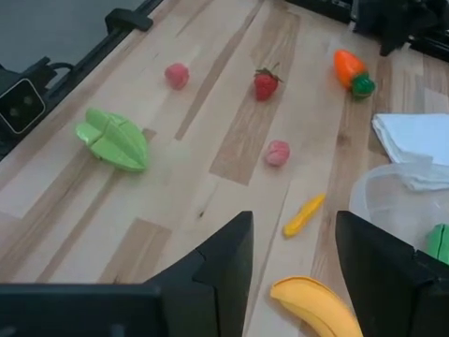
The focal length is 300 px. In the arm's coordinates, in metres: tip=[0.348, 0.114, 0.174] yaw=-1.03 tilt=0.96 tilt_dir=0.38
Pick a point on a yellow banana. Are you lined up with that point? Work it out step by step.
Yellow banana: pixel (304, 295)
Where the gripper would land if lowered straight down: (229, 310)
Error right in the image ≈ 0.061 m
Error up in the image ≈ 0.010 m
Image right, in the arm's axes = (cos(yaw), sin(yaw)) = (cos(-1.03), sin(-1.03)) = (0.515, -0.857)
Image up, in the arm's axes = (-sin(yaw), cos(yaw)) = (0.857, 0.515)
Move = error right · image right + error up · image up = 0.061 · (0.515, -0.857) + 0.010 · (0.857, 0.515) = (0.040, -0.047) m
New position = tip + move = (0.348, 0.114) + (0.040, -0.047) = (0.388, 0.067) m
Distance to move = √(0.040² + (-0.047)²) = 0.062 m
Lined up (within 0.02 m)? 0.062 ≥ 0.02, so no
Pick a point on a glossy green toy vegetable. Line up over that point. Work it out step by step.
Glossy green toy vegetable: pixel (112, 137)
Where the gripper would land if lowered straight down: (229, 310)
Error right in the image ≈ -0.125 m
Error up in the image ≈ 0.142 m
Image right, in the arm's axes = (cos(yaw), sin(yaw)) = (cos(-1.03), sin(-1.03)) = (0.515, -0.857)
Image up, in the arm's axes = (-sin(yaw), cos(yaw)) = (0.857, 0.515)
Move = error right · image right + error up · image up = -0.125 · (0.515, -0.857) + 0.142 · (0.857, 0.515) = (0.057, 0.180) m
New position = tip + move = (0.348, 0.114) + (0.057, 0.180) = (0.405, 0.294) m
Distance to move = √(0.057² + 0.180²) = 0.189 m
Already lined up (within 0.02 m)? 0.189 ≥ 0.02, so no
